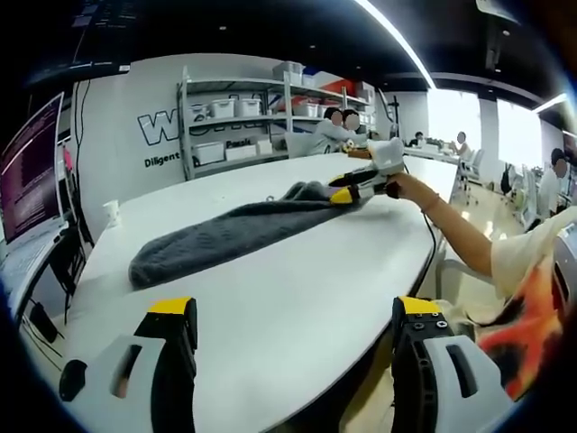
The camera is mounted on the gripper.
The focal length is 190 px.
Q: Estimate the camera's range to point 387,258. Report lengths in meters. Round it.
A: 0.27 m
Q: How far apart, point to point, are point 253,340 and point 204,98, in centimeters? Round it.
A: 295 cm
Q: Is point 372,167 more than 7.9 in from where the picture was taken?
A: yes
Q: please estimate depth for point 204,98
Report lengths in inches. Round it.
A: 85 in
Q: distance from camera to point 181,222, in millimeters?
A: 449 mm
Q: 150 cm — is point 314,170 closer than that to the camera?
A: yes
